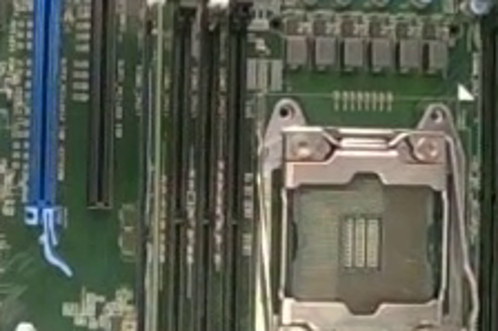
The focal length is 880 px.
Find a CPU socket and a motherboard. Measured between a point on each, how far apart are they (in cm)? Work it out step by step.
CPU socket: pixel (365, 256), depth: about 32.2 cm
Motherboard: pixel (181, 154), depth: about 32.2 cm
Offset in the image plane: about 7.8 cm
Depth offset = 32.2 - 32.2 = 0.0 cm
Straight-line distance = sqrt(offset in the image plane^2 + depth offset^2) = sqrt(7.8^2 + 0.0^2) = 7.8 cm
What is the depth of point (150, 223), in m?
0.321
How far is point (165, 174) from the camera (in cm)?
32.2
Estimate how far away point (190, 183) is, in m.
0.322
